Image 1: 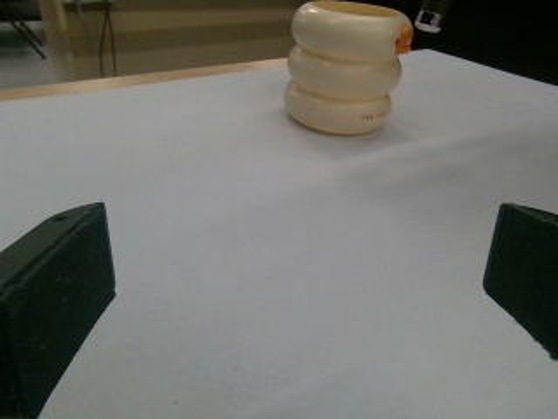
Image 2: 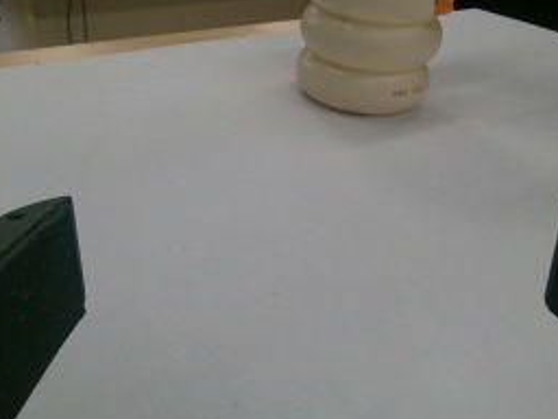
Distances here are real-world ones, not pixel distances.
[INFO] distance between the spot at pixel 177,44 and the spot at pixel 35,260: 0.47m.
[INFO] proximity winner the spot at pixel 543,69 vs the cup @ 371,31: The cup @ 371,31.
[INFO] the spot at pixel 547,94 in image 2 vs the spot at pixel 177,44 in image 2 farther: The spot at pixel 177,44 in image 2.
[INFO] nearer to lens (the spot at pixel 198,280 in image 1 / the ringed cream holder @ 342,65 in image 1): The spot at pixel 198,280 in image 1.
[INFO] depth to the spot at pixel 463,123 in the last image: 0.36m.
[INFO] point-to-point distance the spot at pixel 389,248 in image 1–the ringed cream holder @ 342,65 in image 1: 0.17m.
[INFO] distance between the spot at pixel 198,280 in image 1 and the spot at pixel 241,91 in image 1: 0.29m.
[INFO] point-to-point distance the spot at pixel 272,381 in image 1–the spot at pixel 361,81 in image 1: 0.25m.
